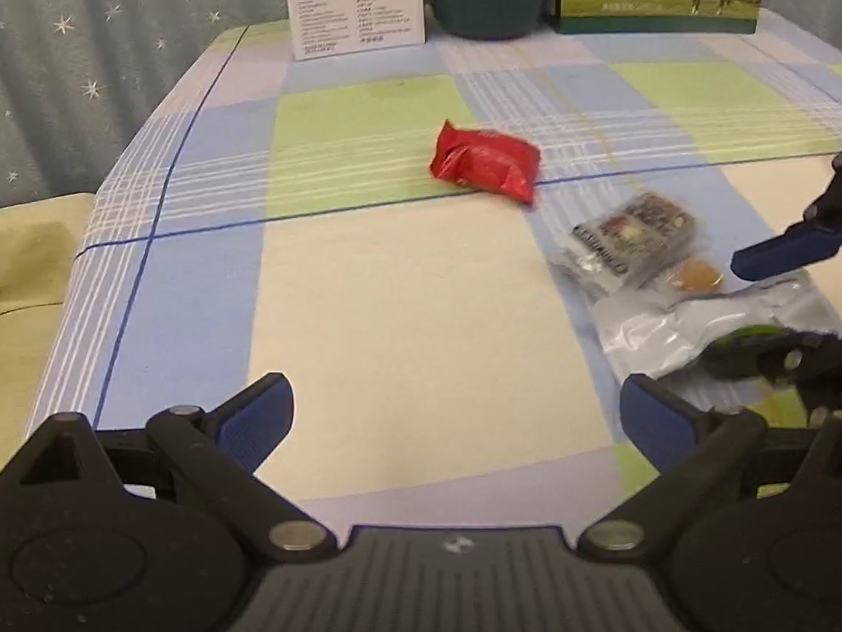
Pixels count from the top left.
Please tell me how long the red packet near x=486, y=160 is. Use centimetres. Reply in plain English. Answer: About 6.0 centimeters, I think.
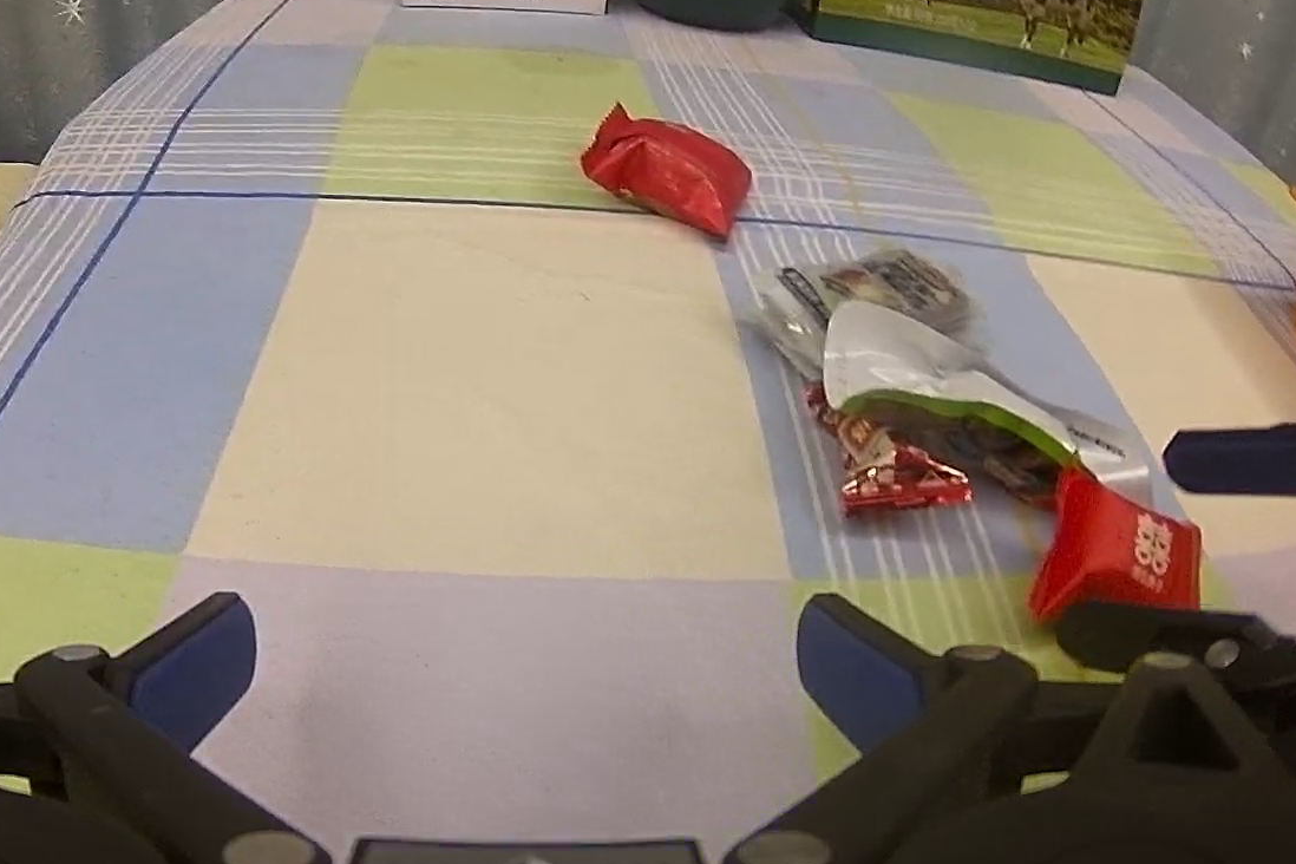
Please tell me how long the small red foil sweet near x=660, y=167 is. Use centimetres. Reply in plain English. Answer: About 6.2 centimeters, I think.
